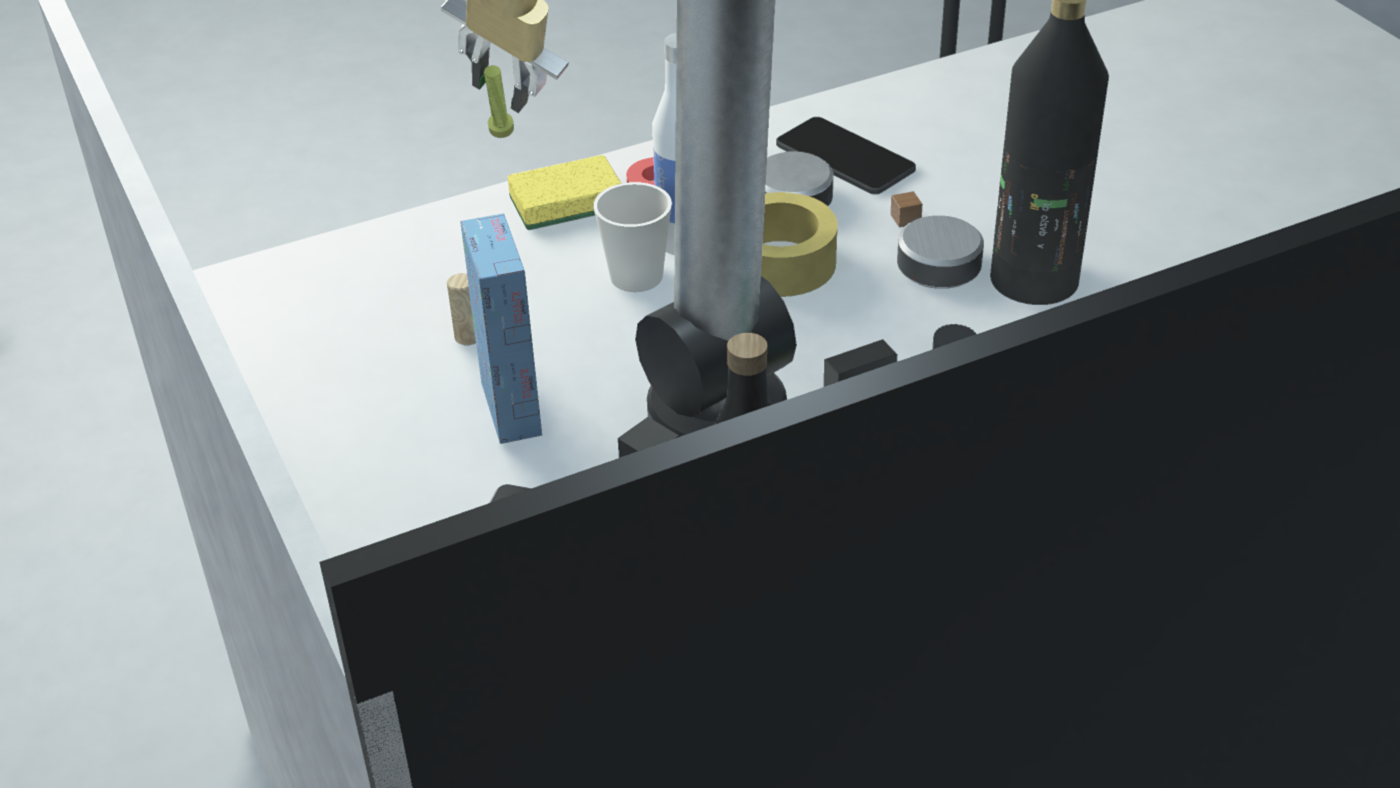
the depth at the cup near 634,234? Answer in metres. Reply in plain English. About 1.71 meters from the camera.
the depth at the bolt near 497,103? Answer in metres. Reply in plain English. About 1.69 meters from the camera.
the depth at the box near 502,327? Answer in metres. Reply in plain English. About 1.52 meters from the camera.
the depth at the bottle near 1049,160? Answer in metres. Reply in plain English. About 1.63 meters from the camera.
the depth at the surface at 200,453? Answer in metres. Reply in plain English. About 1.48 meters from the camera.
the depth at the surface at 952,225? Answer in metres. Reply in plain English. About 1.78 meters from the camera.
